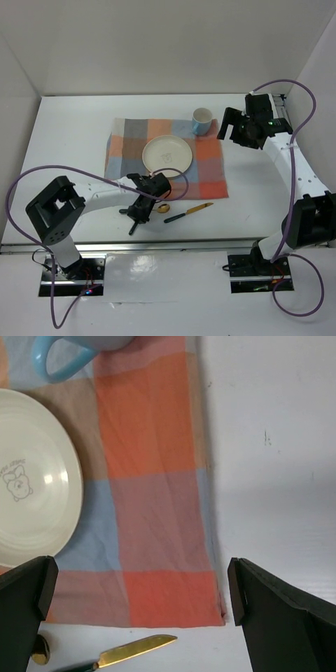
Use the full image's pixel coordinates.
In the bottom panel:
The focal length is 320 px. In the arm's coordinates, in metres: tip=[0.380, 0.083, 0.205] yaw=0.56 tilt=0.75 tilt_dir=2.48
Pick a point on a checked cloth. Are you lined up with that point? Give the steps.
Checked cloth: pixel (146, 452)
Where the gripper would land if lowered vertically: (203, 513)
Offset right in the image ≈ -0.057 m
Offset up in the image ≈ 0.059 m
Image right, in the arm's axes = (cos(yaw), sin(yaw)) = (cos(0.56), sin(0.56)) = (0.847, 0.531)
Image up, in the arm's axes = (-sin(yaw), cos(yaw)) = (-0.531, 0.847)
Move = offset right * image right + offset up * image up = -0.057 * (0.847, 0.531) + 0.059 * (-0.531, 0.847) = (-0.080, 0.020) m
New position = tip + move = (0.380, 0.083) + (-0.080, 0.020) = (0.300, 0.103) m
Distance to move = sqrt((-0.080)^2 + 0.020^2) = 0.082 m
Lined up (within 0.02 m)? 0.082 >= 0.02, so no
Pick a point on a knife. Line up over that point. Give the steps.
Knife: pixel (114, 657)
Where the gripper would land if lowered vertically: (203, 513)
Offset right in the image ≈ -0.106 m
Offset up in the image ≈ -0.185 m
Image right, in the arm's axes = (cos(yaw), sin(yaw)) = (cos(0.56), sin(0.56)) = (0.847, 0.531)
Image up, in the arm's axes = (-sin(yaw), cos(yaw)) = (-0.531, 0.847)
Move = offset right * image right + offset up * image up = -0.106 * (0.847, 0.531) + (-0.185) * (-0.531, 0.847) = (0.008, -0.213) m
New position = tip + move = (0.380, 0.083) + (0.008, -0.213) = (0.388, -0.130) m
Distance to move = sqrt(0.008^2 + (-0.213)^2) = 0.213 m
Lined up before the move (within 0.02 m)? 0.213 >= 0.02, so no
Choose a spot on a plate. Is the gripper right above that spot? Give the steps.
Plate: pixel (8, 477)
Where the gripper would land if lowered vertically: (203, 513)
Offset right in the image ≈ -0.232 m
Offset up in the image ≈ 0.033 m
Image right, in the arm's axes = (cos(yaw), sin(yaw)) = (cos(0.56), sin(0.56)) = (0.847, 0.531)
Image up, in the arm's axes = (-sin(yaw), cos(yaw)) = (-0.531, 0.847)
Move = offset right * image right + offset up * image up = -0.232 * (0.847, 0.531) + 0.033 * (-0.531, 0.847) = (-0.214, -0.095) m
New position = tip + move = (0.380, 0.083) + (-0.214, -0.095) = (0.166, -0.012) m
Distance to move = sqrt((-0.214)^2 + (-0.095)^2) = 0.234 m
Lined up (within 0.02 m)? 0.234 >= 0.02, so no
